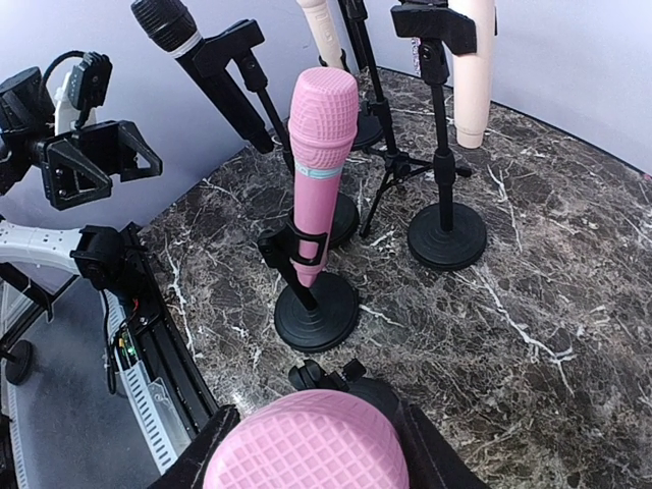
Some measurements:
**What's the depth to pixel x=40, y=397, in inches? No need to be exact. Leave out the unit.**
20

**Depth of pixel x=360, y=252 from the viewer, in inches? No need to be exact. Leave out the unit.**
19

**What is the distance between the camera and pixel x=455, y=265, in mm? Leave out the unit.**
413

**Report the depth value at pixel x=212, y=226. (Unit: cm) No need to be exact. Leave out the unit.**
62

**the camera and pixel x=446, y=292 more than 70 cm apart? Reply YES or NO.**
NO

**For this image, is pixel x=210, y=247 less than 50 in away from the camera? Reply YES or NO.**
YES

